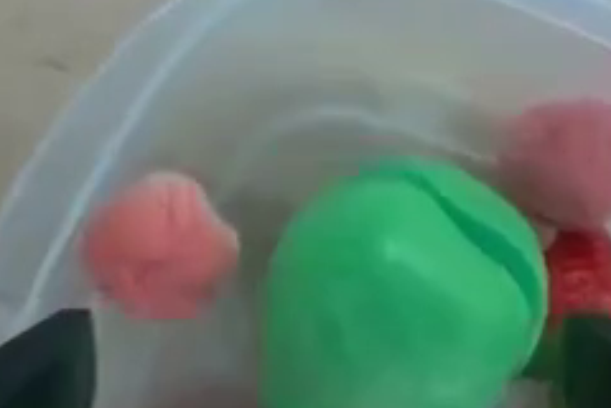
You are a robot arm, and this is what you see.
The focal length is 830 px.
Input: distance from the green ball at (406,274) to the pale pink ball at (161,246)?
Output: 42 mm.
